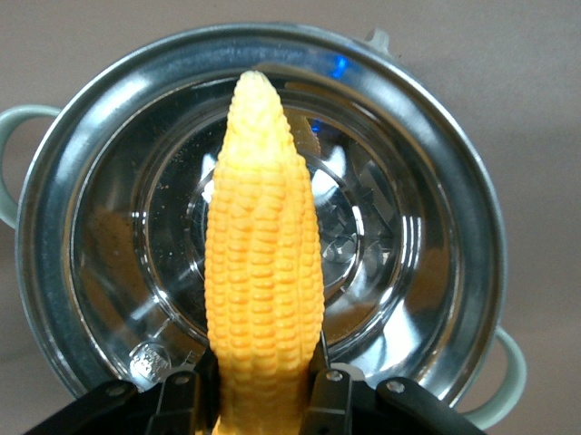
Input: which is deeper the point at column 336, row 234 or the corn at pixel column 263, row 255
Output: point at column 336, row 234
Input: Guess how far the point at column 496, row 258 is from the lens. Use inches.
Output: 6.3
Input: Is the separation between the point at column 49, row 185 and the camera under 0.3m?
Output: yep
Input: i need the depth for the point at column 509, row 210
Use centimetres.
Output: 28.1
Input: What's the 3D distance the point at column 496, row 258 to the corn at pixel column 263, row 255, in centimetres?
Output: 11.0
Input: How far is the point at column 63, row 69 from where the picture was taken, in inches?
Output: 11.1
